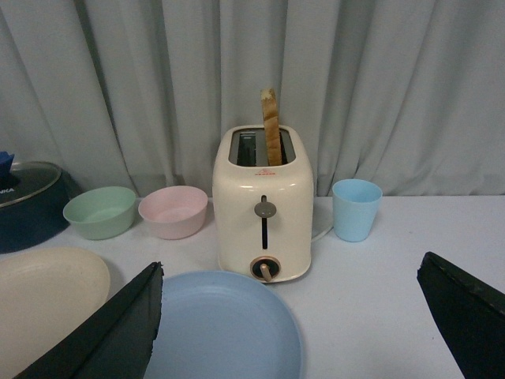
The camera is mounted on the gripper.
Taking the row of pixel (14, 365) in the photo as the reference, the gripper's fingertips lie above it.
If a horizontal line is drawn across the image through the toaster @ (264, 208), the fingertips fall below it.
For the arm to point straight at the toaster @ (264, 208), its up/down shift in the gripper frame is 12 centimeters down.
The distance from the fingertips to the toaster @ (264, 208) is 25 centimeters.
